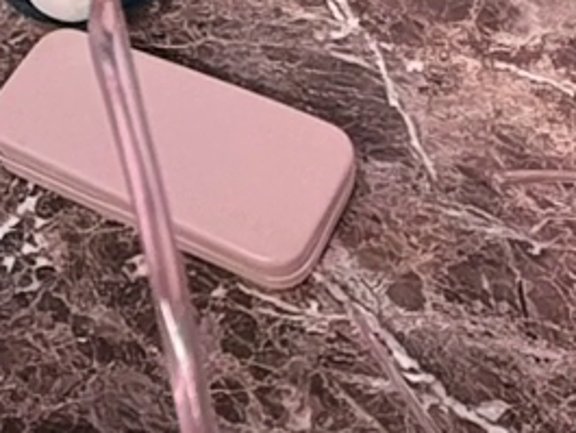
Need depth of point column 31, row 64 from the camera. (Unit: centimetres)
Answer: Approximately 33.2 cm.
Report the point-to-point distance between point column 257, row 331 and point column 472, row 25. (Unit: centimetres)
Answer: Approximately 19.2 cm.
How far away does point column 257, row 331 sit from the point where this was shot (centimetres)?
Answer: Approximately 30.0 cm.
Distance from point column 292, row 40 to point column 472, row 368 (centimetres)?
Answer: Approximately 18.2 cm.
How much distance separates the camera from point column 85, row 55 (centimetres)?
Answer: Approximately 34.1 cm.
